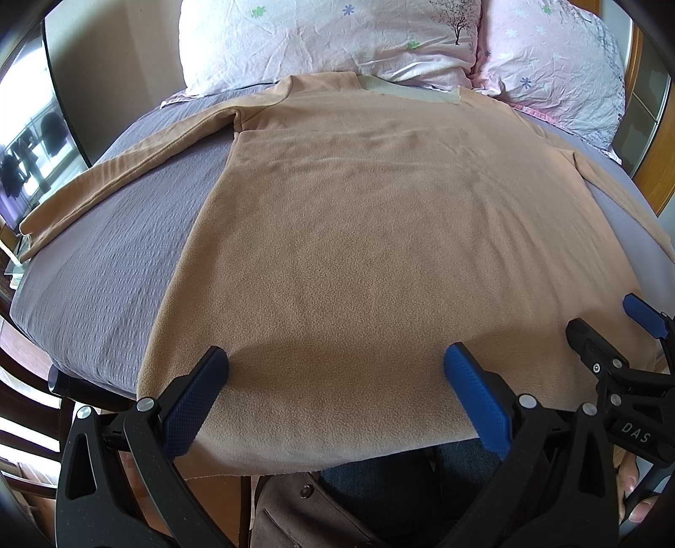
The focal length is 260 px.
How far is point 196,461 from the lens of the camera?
9.1 cm

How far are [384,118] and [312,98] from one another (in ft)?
0.329

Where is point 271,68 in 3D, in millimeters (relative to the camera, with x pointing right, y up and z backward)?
(-101, 328, -307)

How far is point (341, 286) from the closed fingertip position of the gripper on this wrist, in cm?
2.9

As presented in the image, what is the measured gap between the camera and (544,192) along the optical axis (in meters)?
0.185

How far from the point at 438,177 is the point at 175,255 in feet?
0.665

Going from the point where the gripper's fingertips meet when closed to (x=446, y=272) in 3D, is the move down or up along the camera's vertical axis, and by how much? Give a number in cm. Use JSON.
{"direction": "up", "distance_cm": 3.6}

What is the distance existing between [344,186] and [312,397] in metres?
0.139

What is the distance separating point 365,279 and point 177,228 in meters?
0.141

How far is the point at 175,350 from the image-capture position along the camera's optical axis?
112 millimetres

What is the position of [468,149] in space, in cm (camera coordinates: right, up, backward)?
(13.3, 12.5, -21.5)

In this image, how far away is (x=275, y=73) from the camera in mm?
317

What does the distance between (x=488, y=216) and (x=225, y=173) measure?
0.668ft

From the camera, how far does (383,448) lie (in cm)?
9.6

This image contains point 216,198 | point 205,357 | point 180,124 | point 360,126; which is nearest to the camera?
point 205,357

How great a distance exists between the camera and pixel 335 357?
11.5 cm

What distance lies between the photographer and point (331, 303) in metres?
0.130

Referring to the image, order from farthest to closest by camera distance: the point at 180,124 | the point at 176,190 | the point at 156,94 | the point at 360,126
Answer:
1. the point at 156,94
2. the point at 180,124
3. the point at 360,126
4. the point at 176,190

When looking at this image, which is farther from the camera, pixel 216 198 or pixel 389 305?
pixel 216 198

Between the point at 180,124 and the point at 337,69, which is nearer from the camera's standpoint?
the point at 180,124

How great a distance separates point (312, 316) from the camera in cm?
12.6

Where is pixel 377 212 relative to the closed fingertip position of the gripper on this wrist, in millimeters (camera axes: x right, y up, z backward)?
(27, 75, -33)

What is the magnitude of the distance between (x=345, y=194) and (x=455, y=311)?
0.344 ft

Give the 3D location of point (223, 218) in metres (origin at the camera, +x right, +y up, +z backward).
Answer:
(-0.074, 0.037, -0.158)

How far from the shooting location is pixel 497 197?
17.6cm

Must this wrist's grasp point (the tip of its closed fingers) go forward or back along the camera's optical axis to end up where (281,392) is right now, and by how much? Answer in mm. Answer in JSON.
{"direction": "back", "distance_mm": 24}

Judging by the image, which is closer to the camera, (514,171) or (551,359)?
(551,359)
